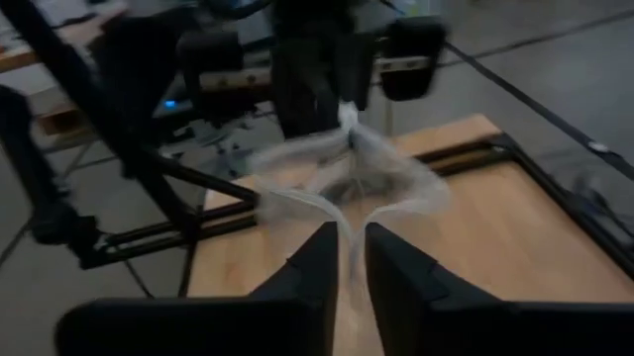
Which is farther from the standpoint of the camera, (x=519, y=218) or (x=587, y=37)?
(x=587, y=37)

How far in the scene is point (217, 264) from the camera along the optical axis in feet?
2.204

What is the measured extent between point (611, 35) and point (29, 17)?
3547 millimetres

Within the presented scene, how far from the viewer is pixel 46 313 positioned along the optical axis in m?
1.681

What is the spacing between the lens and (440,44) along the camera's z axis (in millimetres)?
241

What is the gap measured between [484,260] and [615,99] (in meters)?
2.207

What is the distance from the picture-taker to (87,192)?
101.30 inches

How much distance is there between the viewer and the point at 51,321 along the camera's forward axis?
1636mm

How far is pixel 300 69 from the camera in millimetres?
207

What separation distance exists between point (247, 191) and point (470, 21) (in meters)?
3.634

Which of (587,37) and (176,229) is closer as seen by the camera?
(176,229)

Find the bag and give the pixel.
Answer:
(337, 213)

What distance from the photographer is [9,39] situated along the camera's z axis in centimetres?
213.9

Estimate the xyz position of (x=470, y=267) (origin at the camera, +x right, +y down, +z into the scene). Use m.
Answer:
(0.254, 0.149, 0.538)

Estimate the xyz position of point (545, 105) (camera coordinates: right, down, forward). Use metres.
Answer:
(1.481, -0.486, 2.084)

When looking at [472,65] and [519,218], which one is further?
[472,65]

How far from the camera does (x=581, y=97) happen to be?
2.062 m

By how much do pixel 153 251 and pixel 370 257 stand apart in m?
0.769
